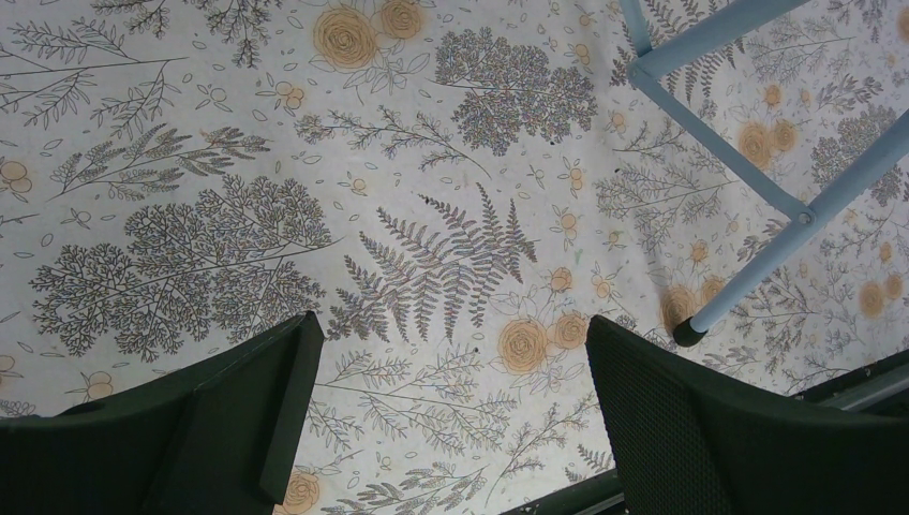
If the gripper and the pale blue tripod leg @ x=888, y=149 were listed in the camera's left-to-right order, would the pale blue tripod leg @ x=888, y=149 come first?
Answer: No
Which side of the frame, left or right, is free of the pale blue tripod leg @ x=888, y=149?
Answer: Left
